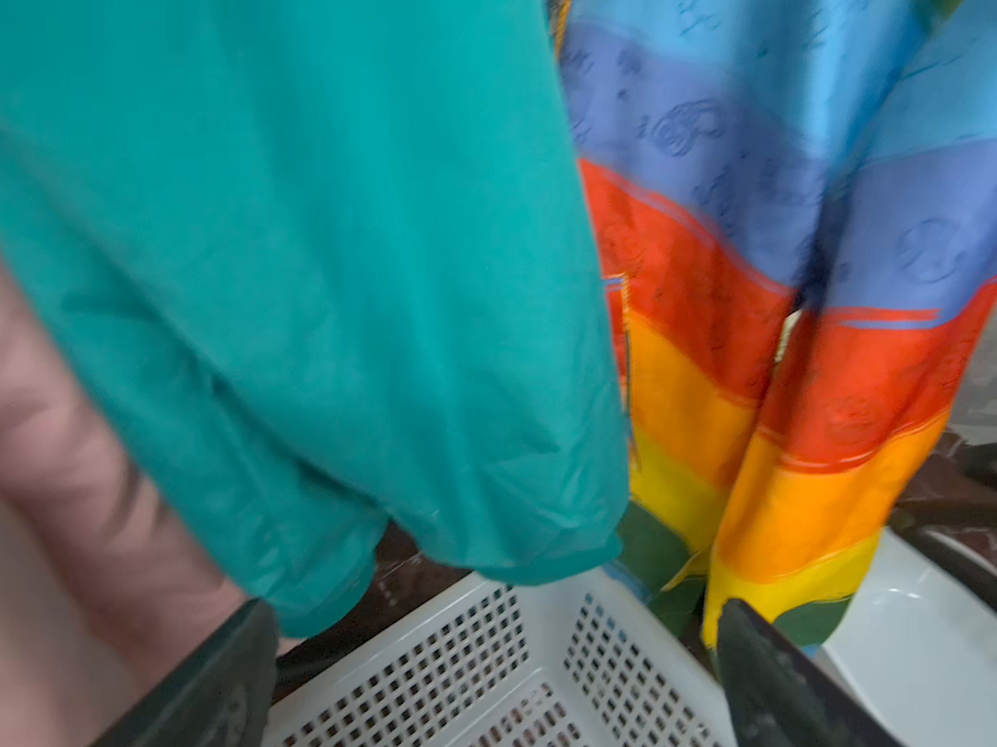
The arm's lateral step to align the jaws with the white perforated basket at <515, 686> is 1 centimeter right.
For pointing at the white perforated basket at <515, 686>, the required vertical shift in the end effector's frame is down.
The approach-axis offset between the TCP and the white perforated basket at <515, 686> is 16 centimeters.
